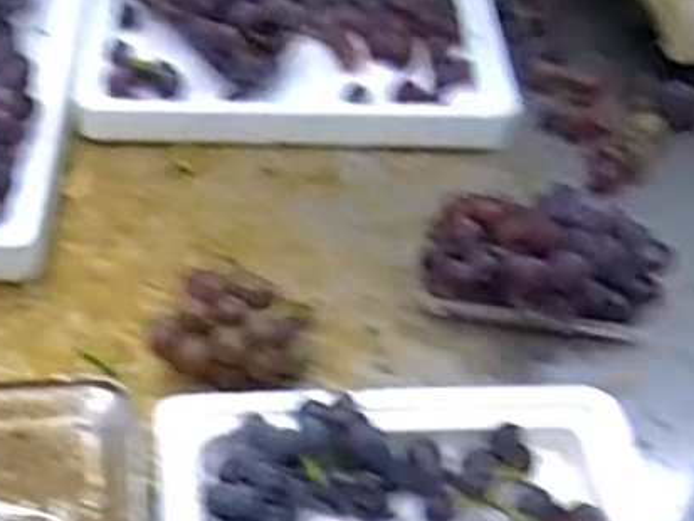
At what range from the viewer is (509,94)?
953 mm

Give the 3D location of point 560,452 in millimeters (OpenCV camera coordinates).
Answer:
(136, 131, 702)

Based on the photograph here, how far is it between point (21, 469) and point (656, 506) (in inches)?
17.09

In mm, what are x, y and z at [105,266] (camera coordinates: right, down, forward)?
(-203, 5, 804)

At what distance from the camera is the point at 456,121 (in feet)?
2.997

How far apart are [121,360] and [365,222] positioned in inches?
9.89

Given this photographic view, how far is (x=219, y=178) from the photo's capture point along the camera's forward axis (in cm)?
88.6

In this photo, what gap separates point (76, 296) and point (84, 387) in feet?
0.731

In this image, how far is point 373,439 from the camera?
635 millimetres

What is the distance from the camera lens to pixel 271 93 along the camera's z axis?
940mm

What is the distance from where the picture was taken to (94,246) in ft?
2.676

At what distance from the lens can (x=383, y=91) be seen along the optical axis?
960mm

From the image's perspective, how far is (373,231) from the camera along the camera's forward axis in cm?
86.5

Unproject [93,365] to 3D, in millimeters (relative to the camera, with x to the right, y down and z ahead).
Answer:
(-194, 80, 729)

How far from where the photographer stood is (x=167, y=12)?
38.48 inches
